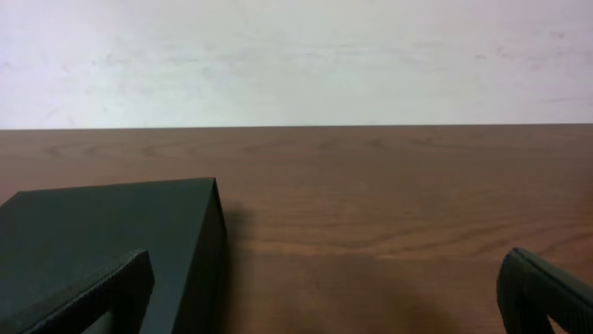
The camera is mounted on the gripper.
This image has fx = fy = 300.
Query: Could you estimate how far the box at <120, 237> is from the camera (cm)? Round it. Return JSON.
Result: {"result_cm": 24}
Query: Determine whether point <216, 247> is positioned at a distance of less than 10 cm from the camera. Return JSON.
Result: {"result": false}
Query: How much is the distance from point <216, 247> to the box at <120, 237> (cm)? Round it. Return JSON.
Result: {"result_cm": 9}
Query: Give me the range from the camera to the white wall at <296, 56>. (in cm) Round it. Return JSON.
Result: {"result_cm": 55}
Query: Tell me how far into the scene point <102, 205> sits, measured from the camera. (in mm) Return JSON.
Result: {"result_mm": 279}
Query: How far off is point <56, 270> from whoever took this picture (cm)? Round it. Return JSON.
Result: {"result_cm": 22}
